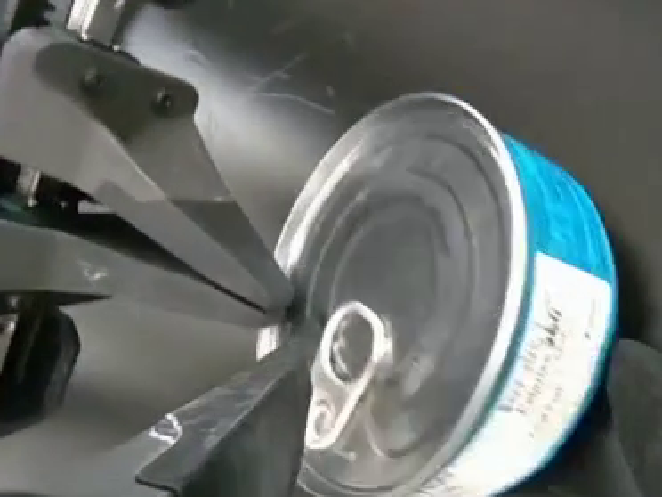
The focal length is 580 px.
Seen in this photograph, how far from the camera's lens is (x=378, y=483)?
0.362 ft

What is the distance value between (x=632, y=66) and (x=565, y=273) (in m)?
0.072

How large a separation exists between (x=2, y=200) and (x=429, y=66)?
0.132 metres

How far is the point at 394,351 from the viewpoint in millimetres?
119

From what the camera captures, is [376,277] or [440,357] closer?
[440,357]

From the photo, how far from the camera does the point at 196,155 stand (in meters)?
0.161

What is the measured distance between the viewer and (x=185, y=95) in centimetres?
17.0

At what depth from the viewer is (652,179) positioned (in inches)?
5.01

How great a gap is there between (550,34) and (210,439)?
14.8cm

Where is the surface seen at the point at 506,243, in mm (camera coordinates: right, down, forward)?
(32, -1, 102)

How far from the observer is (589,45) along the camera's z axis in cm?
15.3

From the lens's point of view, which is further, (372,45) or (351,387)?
(372,45)

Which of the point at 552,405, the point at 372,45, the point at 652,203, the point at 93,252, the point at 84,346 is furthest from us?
the point at 84,346

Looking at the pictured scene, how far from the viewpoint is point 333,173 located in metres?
0.150

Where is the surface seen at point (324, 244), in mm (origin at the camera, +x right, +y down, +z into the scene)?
(-1, -1, 146)

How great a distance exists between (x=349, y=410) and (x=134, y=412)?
16.9 centimetres

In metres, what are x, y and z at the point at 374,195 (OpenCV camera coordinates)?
(0.011, -0.012, 0.137)

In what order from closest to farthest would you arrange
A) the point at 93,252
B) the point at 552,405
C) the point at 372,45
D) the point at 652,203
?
the point at 552,405 < the point at 652,203 < the point at 93,252 < the point at 372,45

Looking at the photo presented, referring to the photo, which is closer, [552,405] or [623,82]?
[552,405]

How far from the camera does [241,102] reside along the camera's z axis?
11.29 inches

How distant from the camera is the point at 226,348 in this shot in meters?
0.228

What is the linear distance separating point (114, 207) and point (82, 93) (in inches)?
1.05
